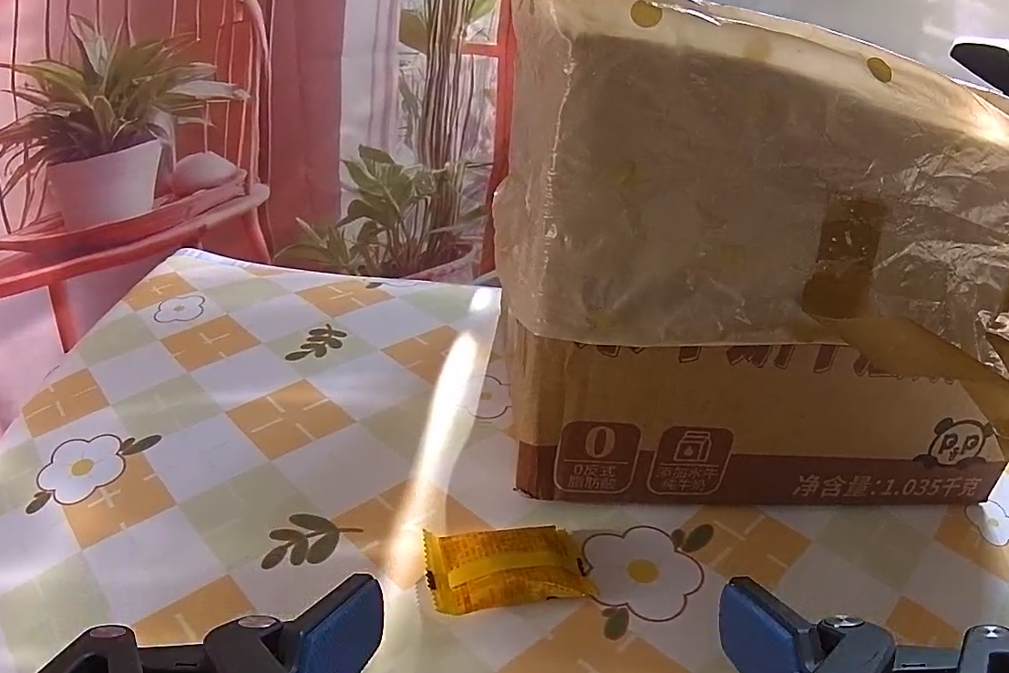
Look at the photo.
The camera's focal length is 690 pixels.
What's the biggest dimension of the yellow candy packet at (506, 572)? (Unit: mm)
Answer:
70
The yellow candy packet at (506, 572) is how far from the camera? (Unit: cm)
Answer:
27.3
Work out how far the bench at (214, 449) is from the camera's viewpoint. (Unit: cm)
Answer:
32.8
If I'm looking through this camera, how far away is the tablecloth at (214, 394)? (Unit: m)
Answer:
0.365
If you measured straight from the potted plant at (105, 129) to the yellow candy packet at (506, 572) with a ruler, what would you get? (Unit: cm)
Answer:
65.6
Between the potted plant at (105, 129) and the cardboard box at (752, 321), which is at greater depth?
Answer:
potted plant
